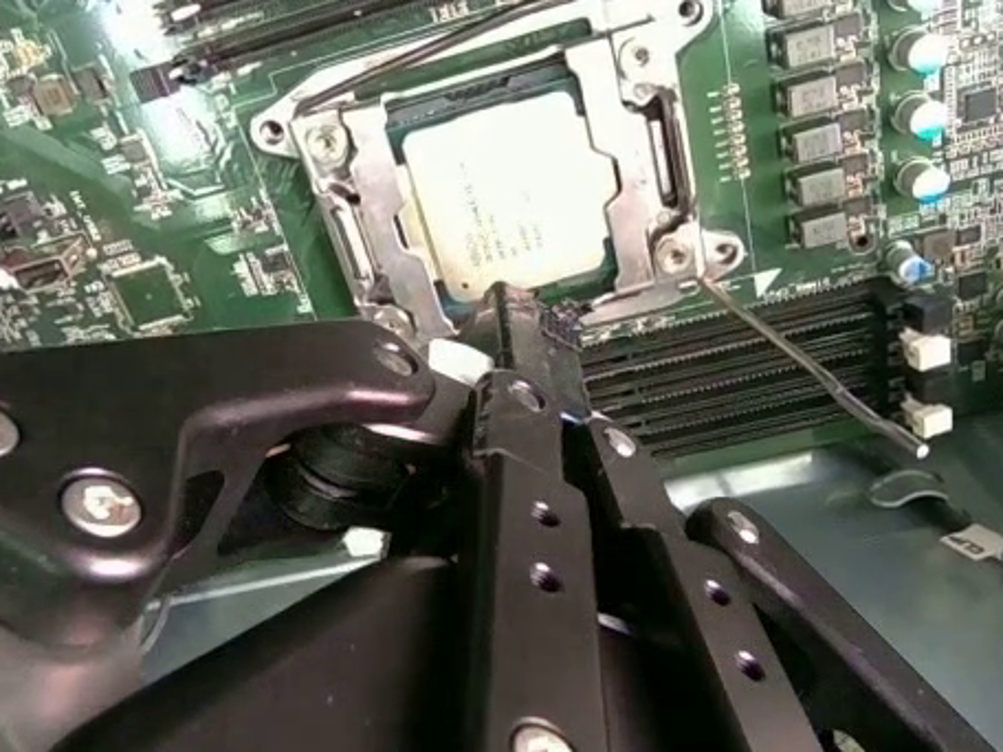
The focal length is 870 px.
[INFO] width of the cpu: 0.04 m.
